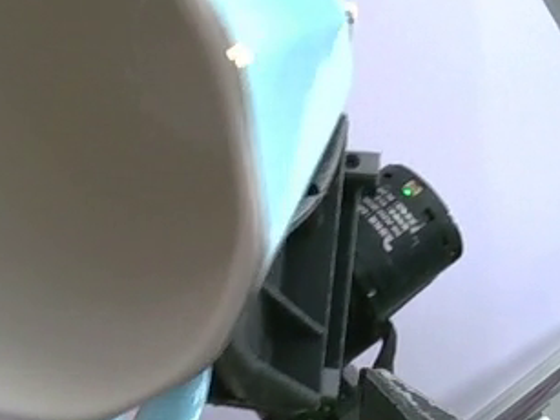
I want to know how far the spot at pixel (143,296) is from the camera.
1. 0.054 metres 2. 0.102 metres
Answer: 2
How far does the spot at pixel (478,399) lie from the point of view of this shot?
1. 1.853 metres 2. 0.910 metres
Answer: 2
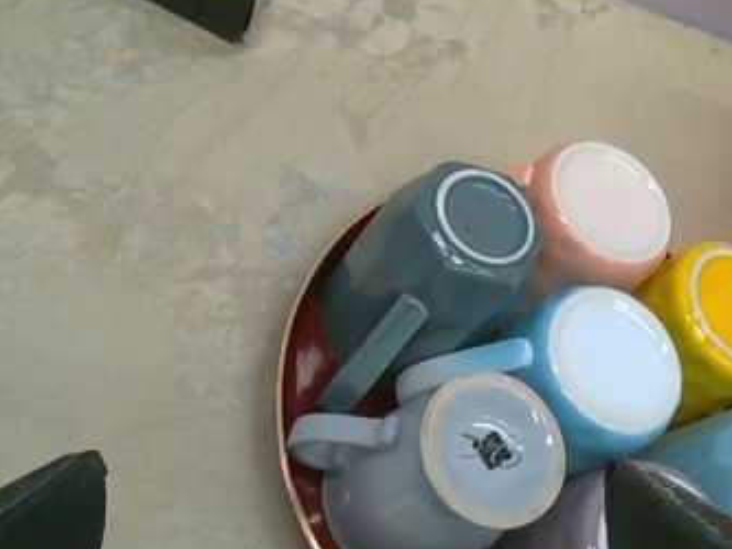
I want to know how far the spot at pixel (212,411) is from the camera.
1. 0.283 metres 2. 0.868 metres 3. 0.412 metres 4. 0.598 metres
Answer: 3
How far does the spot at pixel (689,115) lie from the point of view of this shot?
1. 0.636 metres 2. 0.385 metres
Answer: 1
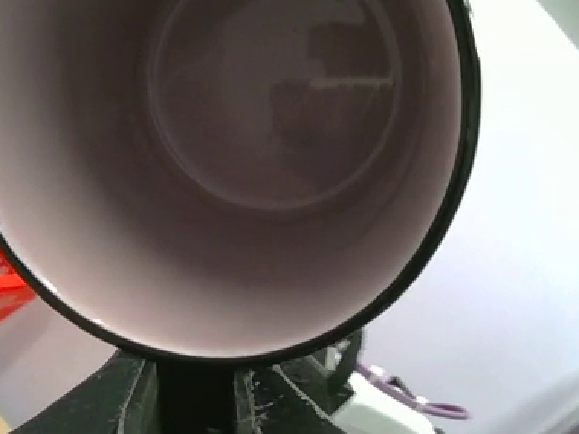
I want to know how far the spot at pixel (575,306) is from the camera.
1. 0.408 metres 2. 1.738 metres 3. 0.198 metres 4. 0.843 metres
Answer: 4
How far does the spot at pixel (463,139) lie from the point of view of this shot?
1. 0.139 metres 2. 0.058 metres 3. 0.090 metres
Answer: 3
